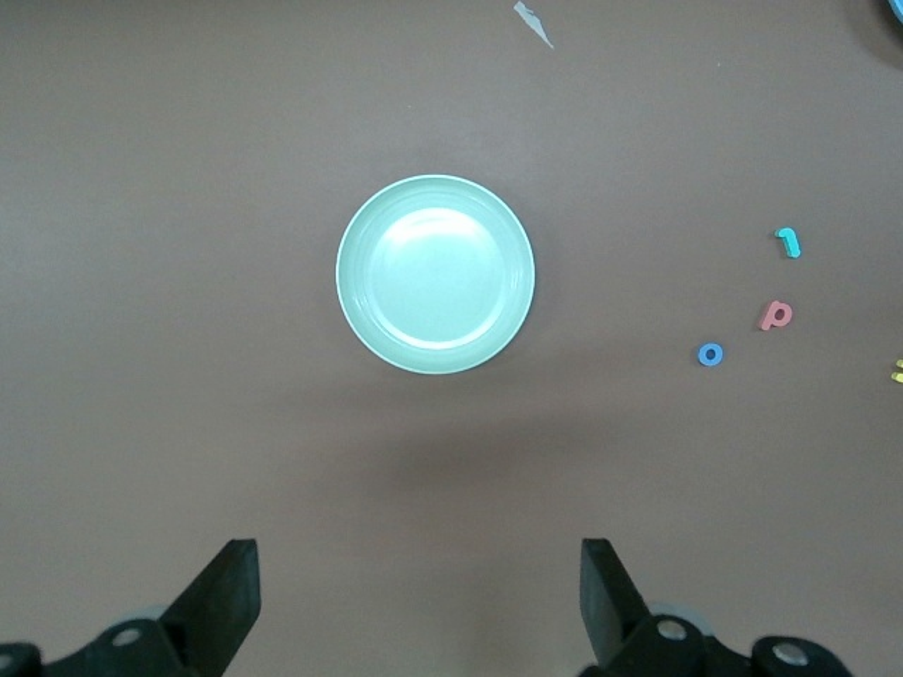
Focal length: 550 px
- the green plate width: 20 centimetres
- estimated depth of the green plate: 56 centimetres
